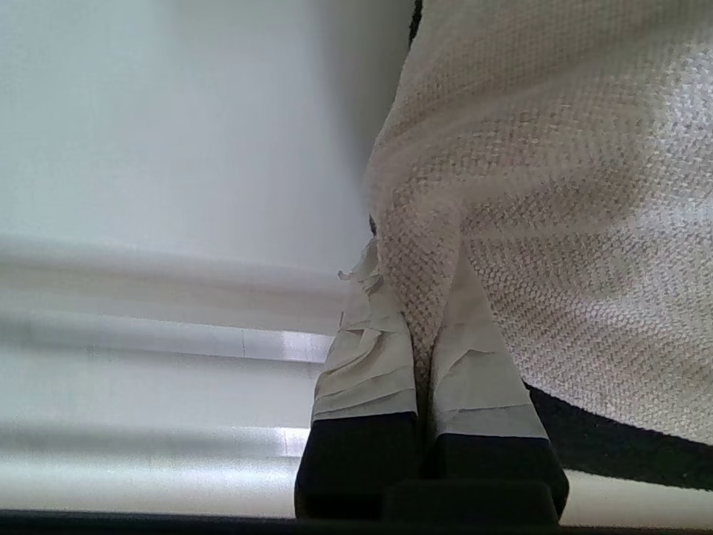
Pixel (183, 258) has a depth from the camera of 0.196 metres.
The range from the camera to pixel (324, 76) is 0.193 metres.
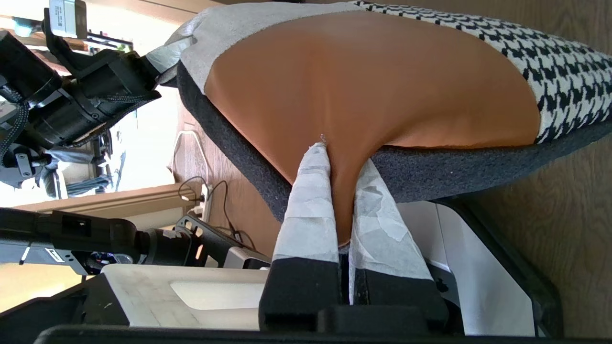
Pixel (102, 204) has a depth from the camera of 1.420 metres.
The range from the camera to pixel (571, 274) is 0.566 metres.
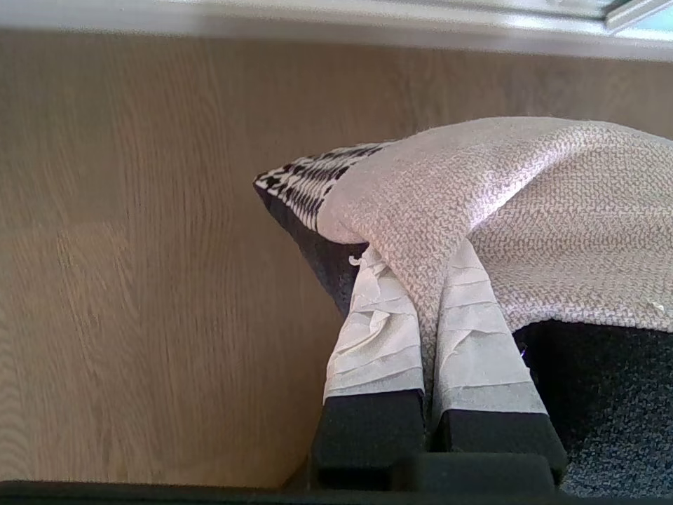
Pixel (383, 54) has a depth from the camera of 0.696 metres.
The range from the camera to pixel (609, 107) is 0.888 metres.
